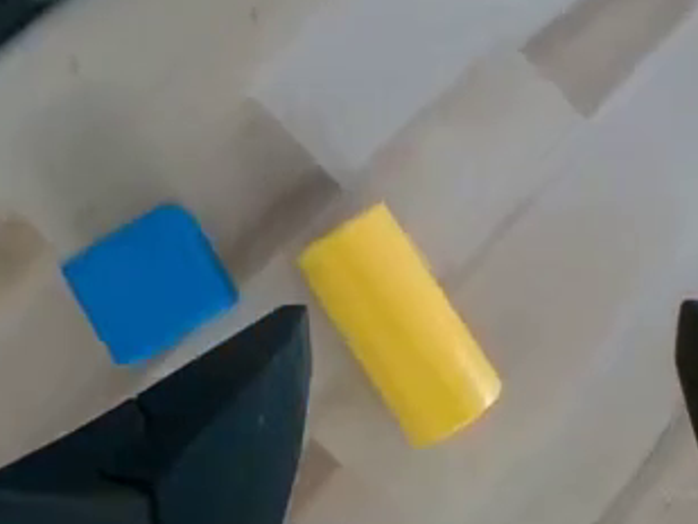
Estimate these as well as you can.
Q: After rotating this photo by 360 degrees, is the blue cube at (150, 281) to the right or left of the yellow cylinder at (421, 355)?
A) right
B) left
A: B) left
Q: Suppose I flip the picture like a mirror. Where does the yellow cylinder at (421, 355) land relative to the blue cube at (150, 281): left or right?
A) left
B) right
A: A) left
